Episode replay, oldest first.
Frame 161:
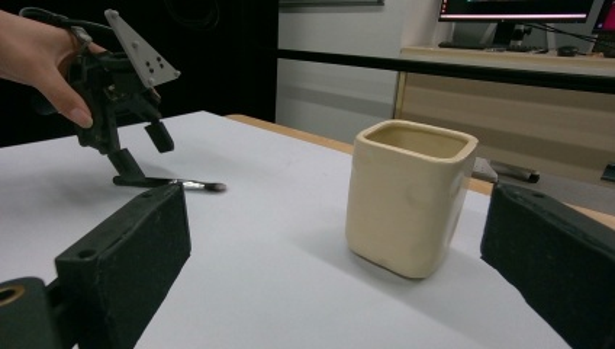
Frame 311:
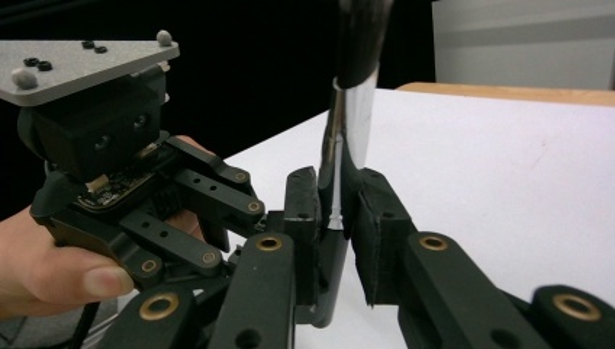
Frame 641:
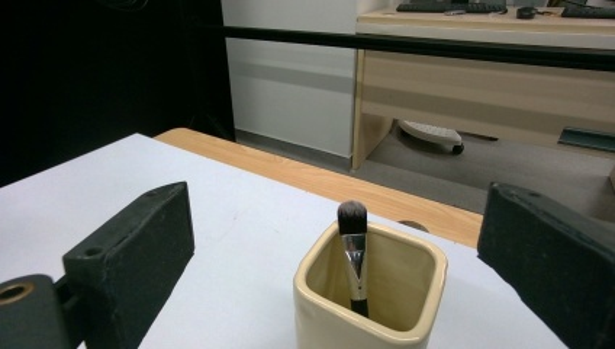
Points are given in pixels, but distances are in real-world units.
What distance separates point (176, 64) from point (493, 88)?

135 cm

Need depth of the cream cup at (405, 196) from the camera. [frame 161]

22 cm

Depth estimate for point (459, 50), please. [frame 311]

153 cm

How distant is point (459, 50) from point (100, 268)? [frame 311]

175 cm

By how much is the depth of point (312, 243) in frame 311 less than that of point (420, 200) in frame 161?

14 cm

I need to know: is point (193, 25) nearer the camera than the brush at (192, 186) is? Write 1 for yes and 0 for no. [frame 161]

0

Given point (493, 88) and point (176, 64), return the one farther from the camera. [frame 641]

point (176, 64)

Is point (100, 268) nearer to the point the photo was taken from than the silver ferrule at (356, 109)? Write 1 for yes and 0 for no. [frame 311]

0

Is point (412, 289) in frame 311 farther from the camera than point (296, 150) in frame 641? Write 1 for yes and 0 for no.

0

